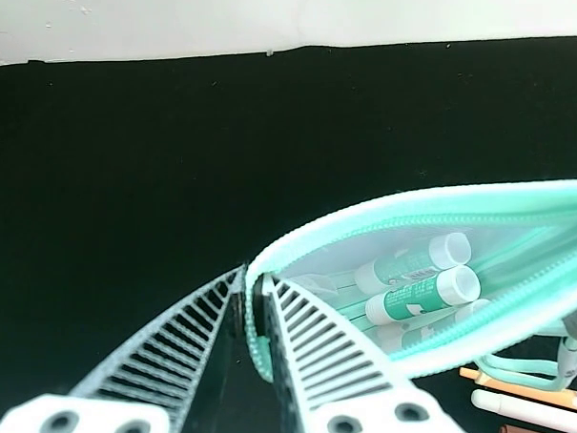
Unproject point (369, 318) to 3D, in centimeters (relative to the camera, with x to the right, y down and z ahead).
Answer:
(3.5, 4.4, 18.5)

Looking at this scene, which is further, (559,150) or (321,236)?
(559,150)

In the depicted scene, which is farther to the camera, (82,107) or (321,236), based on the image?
(82,107)

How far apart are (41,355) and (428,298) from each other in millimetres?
321

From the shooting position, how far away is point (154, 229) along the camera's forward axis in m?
0.379

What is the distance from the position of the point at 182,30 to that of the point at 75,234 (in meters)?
0.255

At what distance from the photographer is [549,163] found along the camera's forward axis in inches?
13.49

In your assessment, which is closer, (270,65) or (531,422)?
(531,422)

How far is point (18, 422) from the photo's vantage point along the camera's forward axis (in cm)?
7.1

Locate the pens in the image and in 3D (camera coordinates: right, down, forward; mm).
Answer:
(528, 408), at (151, 121, 271)

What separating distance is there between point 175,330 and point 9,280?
0.352 meters

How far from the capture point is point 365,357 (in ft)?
0.310

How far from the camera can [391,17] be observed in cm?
44.1

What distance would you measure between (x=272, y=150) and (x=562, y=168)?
0.778 ft

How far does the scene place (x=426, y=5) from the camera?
43.0 cm

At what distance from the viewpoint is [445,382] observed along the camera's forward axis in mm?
291

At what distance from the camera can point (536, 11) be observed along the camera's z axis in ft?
1.348

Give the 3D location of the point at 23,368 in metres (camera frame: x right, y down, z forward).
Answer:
(-0.213, 0.122, 0.347)
